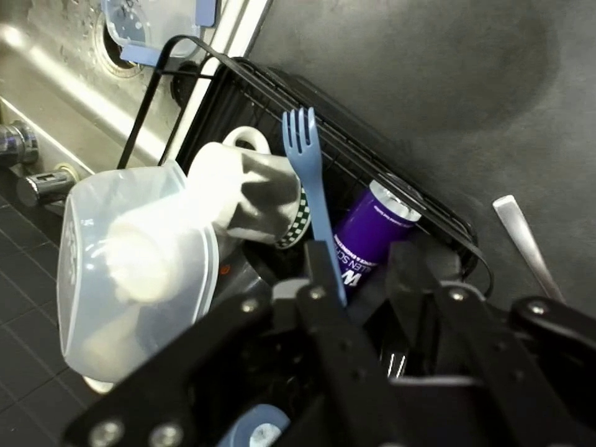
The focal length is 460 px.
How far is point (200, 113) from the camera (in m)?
0.46
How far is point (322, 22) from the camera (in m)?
0.43
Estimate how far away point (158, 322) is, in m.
0.36
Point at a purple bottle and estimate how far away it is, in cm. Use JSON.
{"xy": [379, 221], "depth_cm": 35.4}
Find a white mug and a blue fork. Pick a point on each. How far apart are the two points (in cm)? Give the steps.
White mug: at (243, 184), depth: about 35.6 cm
Blue fork: at (301, 148), depth: about 32.9 cm
Gap across the image: about 5.0 cm
Depth gap = 35.6 - 32.9 = 2.7 cm
Straight-line distance = sqrt(gap across the image^2 + depth gap^2) = sqrt(5.0^2 + 2.7^2) = 5.7 cm
